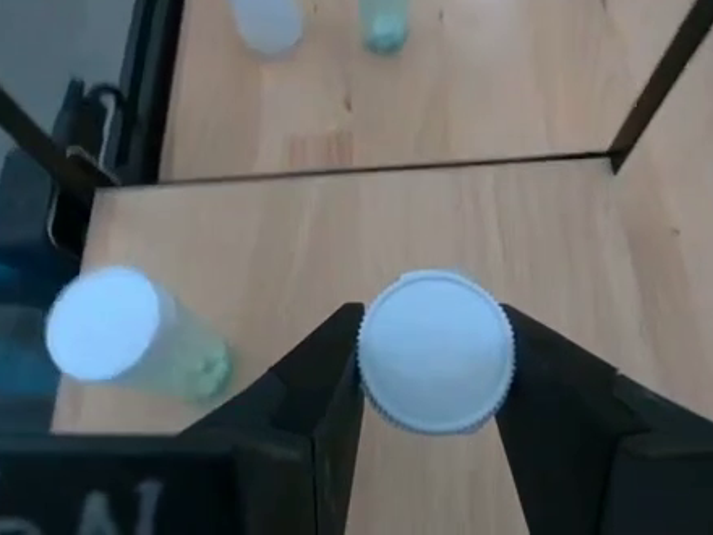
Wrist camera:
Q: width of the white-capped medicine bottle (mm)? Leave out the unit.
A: 27
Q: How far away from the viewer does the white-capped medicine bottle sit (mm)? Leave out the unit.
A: 88
